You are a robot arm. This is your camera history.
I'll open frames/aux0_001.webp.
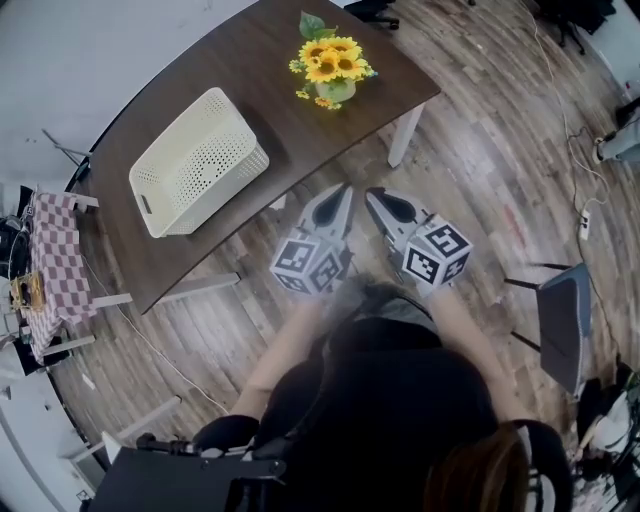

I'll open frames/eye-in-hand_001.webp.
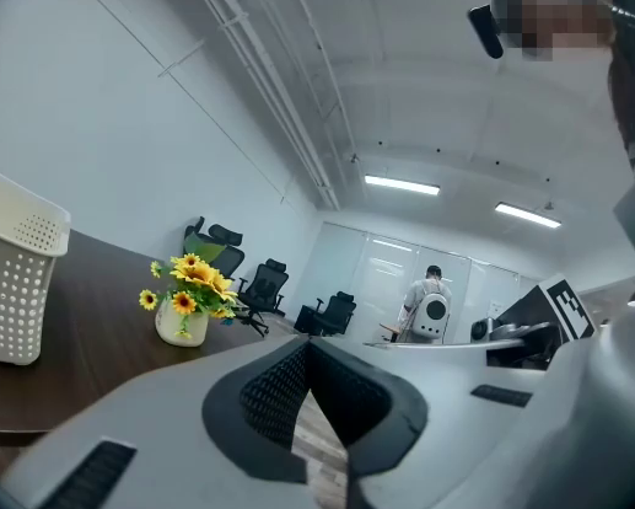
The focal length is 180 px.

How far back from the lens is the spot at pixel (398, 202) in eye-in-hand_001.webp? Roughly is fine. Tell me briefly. The camera is 373 cm from the spot at pixel (398, 202) in eye-in-hand_001.webp.
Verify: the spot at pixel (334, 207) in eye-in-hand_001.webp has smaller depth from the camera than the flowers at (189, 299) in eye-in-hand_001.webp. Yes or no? no
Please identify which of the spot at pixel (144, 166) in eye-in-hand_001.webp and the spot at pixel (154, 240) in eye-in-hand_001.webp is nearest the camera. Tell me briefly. That would be the spot at pixel (144, 166) in eye-in-hand_001.webp.
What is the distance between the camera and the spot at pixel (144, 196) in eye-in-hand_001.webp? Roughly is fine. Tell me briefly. 124 cm or so.
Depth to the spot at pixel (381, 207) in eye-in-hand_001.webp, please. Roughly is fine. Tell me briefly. 382 cm from the camera.
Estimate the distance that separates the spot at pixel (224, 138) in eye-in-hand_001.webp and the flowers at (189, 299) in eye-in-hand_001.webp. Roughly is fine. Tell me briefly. roughly 223 cm
